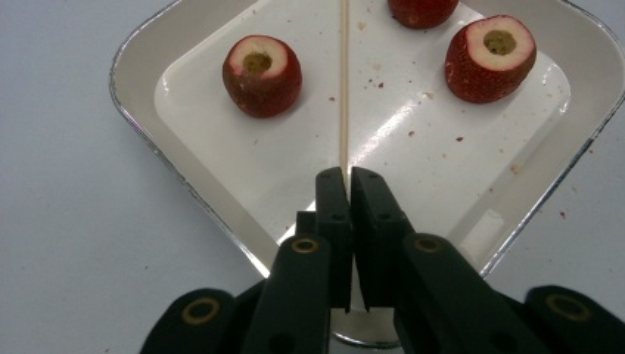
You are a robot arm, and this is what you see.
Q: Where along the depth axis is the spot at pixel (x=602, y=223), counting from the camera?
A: about 112 mm
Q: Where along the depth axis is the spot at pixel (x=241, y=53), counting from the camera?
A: about 117 mm
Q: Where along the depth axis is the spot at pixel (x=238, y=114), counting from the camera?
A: about 129 mm
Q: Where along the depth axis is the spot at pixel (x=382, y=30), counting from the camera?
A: about 141 mm
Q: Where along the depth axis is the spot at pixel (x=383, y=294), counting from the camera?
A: about 74 mm
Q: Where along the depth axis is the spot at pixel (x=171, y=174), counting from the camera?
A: about 124 mm
